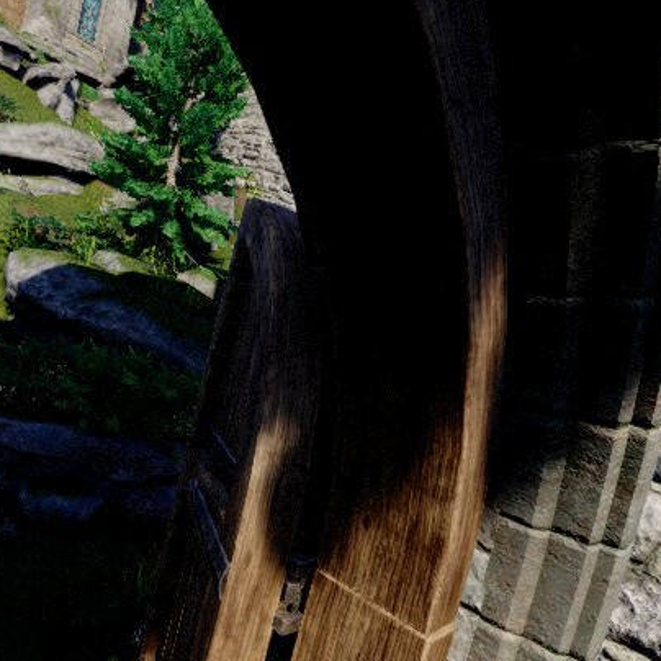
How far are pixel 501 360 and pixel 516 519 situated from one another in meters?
0.44

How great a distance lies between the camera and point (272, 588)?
5.36ft

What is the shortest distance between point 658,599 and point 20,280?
35.2ft

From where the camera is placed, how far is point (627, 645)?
208 centimetres

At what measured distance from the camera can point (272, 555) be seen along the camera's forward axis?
5.35 ft

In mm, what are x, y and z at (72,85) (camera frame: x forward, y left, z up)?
(29455, 14660, 13666)

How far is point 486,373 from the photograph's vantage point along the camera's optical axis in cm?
132

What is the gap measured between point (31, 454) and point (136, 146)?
28.9ft

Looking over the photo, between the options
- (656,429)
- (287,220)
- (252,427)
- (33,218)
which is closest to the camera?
(656,429)

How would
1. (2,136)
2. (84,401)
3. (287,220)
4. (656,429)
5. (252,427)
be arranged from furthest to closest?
(2,136), (84,401), (287,220), (252,427), (656,429)

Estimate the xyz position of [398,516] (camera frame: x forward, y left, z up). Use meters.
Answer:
(1.47, -0.18, -0.53)

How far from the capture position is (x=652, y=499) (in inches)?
84.6

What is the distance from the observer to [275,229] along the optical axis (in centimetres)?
219

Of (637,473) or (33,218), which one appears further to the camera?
(33,218)

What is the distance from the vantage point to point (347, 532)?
157 cm

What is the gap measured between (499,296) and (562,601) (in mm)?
828

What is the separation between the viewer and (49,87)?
1065 inches

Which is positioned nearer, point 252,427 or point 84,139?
point 252,427

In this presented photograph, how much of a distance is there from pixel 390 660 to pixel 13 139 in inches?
763

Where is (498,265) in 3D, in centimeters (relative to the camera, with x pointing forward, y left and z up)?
(125, -36, 14)

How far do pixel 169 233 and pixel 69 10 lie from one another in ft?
105

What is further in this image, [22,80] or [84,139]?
[22,80]

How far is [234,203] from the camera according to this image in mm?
19858
